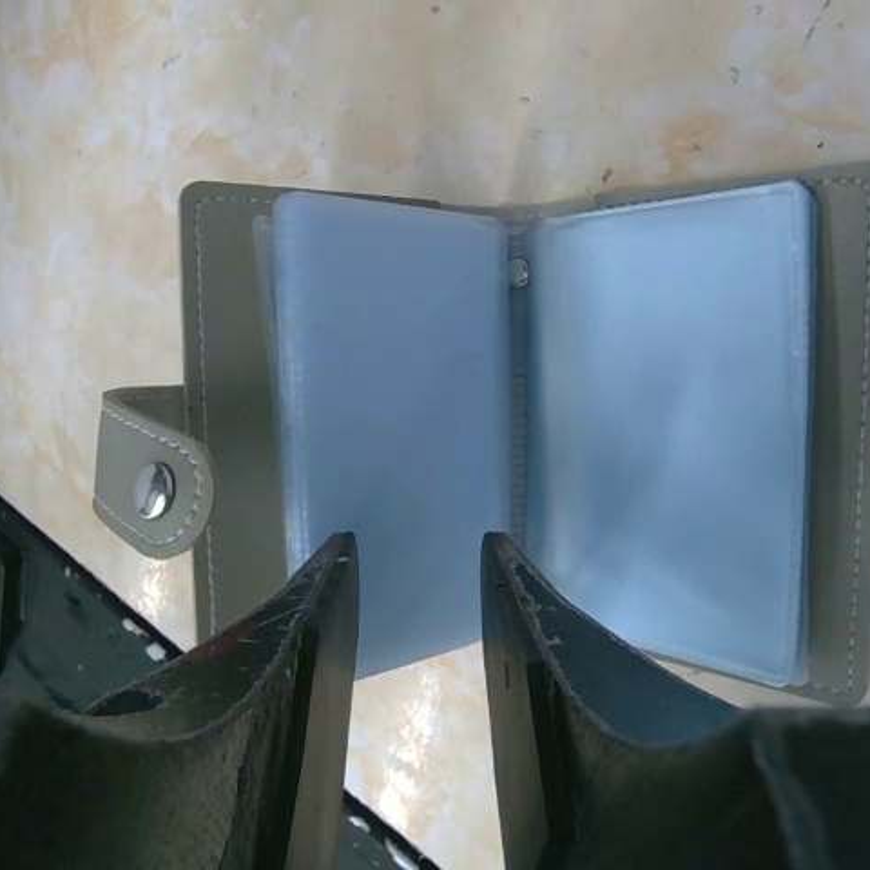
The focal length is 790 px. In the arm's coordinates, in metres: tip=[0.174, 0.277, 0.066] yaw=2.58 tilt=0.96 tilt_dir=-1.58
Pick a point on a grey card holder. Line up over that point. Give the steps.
Grey card holder: at (646, 530)
Where the gripper would land: (536, 512)
Offset right in the image: about 0.028 m
Offset up in the image: about 0.000 m
Image right, in the arm's axes = (cos(yaw), sin(yaw)) = (cos(2.58), sin(2.58)) = (-0.846, 0.533)
Image up, in the arm's axes = (-sin(yaw), cos(yaw)) = (-0.533, -0.846)
Move = offset right * image right + offset up * image up = 0.028 * (-0.846, 0.533) + 0.000 * (-0.533, -0.846) = (-0.024, 0.015) m
New position = tip + move = (0.174, 0.277) + (-0.024, 0.015) = (0.150, 0.292) m
Distance to move = sqrt((-0.024)^2 + 0.015^2) = 0.028 m
Lined up already (within 0.02 m)? 0.028 >= 0.02, so no
